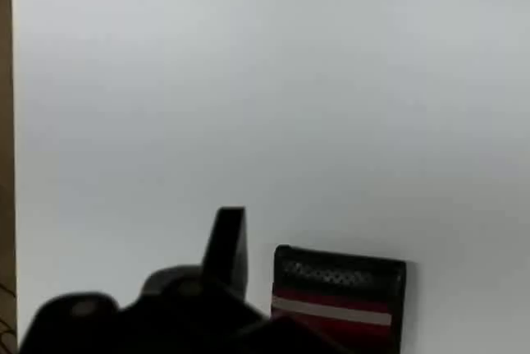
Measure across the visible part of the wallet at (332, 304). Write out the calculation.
Actual span ≈ 10.5 cm
Opposite edges: (272, 297), (403, 313)
Span in the image = √((403 − 272)² + (313 − 297)²) = 132 px
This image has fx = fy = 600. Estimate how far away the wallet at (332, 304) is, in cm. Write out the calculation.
Depth = focal length × actual span / span in the image = 600 × 10.5 / 132 = 47.7 cm
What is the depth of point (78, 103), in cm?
55.0
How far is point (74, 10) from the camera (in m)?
0.54
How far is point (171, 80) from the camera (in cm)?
52.1
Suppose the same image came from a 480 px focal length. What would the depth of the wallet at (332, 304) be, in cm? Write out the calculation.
Depth = focal length × actual span / span in the image = 480 × 10.5 / 132 = 38.2 cm
